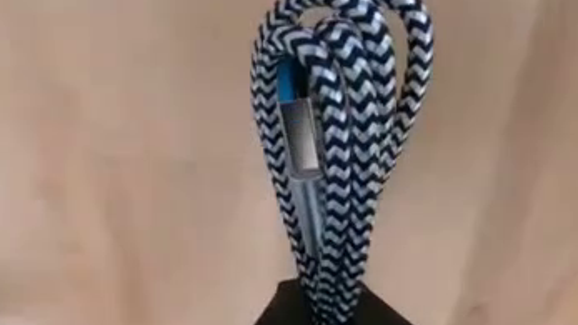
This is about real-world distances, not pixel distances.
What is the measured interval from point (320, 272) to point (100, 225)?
0.081 meters

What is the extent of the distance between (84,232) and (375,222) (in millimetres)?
79

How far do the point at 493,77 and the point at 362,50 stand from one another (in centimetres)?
4.6

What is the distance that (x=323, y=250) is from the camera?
0.085m

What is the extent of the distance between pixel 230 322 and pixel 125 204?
4.7 cm

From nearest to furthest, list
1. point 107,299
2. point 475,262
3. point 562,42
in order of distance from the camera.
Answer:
point 562,42, point 475,262, point 107,299

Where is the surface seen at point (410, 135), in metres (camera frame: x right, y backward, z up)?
(0.026, -0.120, 0.006)

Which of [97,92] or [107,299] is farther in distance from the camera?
[107,299]

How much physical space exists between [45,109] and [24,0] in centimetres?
2.5

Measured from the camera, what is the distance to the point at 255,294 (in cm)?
14.9

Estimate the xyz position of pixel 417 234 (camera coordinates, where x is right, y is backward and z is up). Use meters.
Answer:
(0.031, -0.132, -0.018)

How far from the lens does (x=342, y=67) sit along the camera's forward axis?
7.7 cm

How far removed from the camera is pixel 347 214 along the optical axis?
82 millimetres

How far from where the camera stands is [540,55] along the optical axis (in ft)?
0.354

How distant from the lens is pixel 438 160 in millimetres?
121

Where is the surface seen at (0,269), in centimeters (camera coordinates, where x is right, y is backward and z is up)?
(-8.8, -15.9, -3.2)

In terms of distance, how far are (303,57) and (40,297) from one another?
128 millimetres

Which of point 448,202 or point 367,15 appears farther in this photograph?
point 448,202

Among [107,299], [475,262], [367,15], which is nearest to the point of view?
[367,15]

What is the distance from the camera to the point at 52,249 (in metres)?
0.151

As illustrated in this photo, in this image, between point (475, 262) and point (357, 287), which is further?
point (475, 262)

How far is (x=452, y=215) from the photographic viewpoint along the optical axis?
12.8cm

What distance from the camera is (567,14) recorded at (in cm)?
10.4
